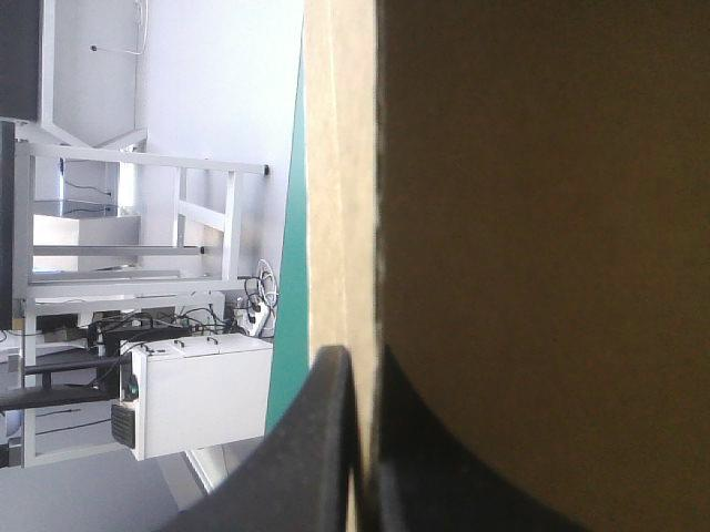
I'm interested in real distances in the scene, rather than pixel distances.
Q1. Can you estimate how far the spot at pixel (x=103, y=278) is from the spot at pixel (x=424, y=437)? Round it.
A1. I'd say 9 ft.

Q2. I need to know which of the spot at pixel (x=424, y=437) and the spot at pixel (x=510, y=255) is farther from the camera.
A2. I think the spot at pixel (x=510, y=255).

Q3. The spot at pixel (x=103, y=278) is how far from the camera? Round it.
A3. It's roughly 8 ft from the lens.

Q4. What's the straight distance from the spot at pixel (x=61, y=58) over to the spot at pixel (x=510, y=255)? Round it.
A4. 14 ft or so.

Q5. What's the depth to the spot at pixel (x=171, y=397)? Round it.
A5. 7 ft.

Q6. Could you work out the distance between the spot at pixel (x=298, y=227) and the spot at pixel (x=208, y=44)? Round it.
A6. Roughly 9 ft.

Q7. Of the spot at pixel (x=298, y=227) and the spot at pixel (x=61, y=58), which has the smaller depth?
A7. It looks like the spot at pixel (x=298, y=227) is nearer.

